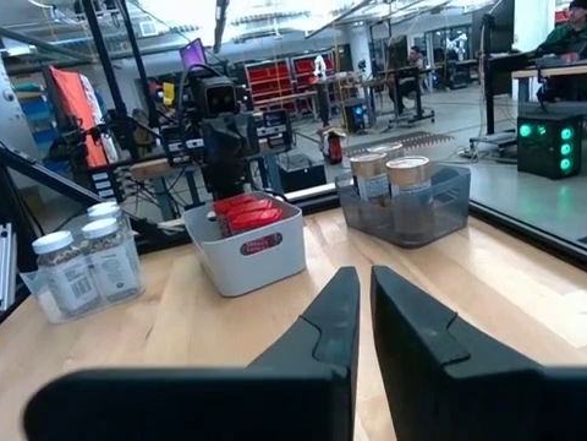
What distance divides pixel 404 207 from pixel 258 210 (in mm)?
206

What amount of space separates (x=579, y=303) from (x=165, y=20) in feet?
12.204

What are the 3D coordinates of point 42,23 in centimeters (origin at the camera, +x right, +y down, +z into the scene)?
(-250.8, -196.7, 415.1)

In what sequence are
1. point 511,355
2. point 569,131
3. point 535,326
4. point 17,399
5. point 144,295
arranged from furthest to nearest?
point 569,131, point 144,295, point 17,399, point 535,326, point 511,355

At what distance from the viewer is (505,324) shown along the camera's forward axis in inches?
13.81

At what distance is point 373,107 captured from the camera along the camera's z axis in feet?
14.816

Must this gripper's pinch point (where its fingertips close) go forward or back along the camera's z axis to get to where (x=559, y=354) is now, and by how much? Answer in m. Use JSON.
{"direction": "forward", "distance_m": 0.195}

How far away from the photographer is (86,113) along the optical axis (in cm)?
283.3

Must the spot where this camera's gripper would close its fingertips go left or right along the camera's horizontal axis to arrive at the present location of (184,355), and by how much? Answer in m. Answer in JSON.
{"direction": "left", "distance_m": 0.127}

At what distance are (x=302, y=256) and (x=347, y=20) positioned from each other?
4433mm

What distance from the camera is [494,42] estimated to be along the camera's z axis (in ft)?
13.060

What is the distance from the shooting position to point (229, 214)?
0.602 m

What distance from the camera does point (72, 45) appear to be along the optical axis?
4.260 meters

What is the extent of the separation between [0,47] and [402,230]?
4.889m

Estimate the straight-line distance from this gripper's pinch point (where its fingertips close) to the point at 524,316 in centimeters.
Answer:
32.3

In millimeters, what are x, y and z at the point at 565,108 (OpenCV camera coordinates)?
(2419, -998, 3356)

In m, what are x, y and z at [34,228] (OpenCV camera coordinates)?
(-0.503, 0.015, 0.809)

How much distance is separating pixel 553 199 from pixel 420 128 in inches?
81.75

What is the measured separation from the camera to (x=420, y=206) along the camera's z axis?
0.521 m

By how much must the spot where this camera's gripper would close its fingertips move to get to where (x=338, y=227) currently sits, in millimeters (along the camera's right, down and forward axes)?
(57, -8, 555)

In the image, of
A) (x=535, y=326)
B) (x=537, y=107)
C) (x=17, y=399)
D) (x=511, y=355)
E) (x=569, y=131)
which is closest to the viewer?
(x=511, y=355)

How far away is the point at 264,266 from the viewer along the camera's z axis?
0.521 metres

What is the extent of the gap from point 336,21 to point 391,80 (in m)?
0.902

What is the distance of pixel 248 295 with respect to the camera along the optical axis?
500mm

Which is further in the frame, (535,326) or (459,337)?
(535,326)

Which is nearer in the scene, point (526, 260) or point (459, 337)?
point (459, 337)
